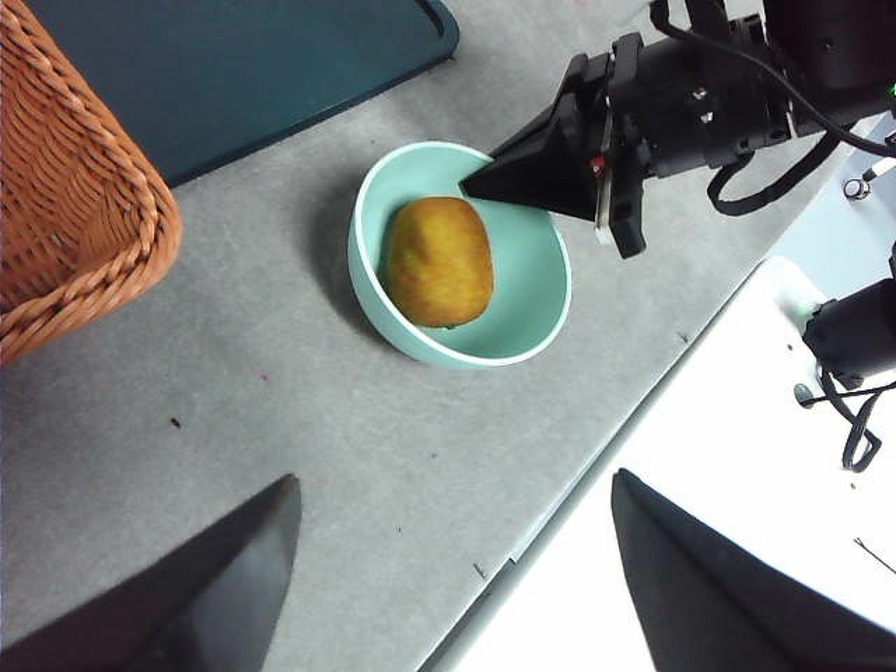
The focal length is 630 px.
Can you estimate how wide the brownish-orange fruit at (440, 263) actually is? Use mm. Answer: I'd put it at 56 mm.
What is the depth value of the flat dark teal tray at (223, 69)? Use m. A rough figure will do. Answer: Looks like 0.35 m.
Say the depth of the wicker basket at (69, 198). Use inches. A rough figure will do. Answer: The camera is 10 in from the wicker basket at (69, 198).
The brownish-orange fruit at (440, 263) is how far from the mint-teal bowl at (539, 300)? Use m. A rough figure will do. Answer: Around 0.06 m.
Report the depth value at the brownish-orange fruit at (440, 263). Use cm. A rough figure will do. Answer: Maybe 31 cm.
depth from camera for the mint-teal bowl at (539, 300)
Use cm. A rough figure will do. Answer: The camera is 33 cm from the mint-teal bowl at (539, 300).
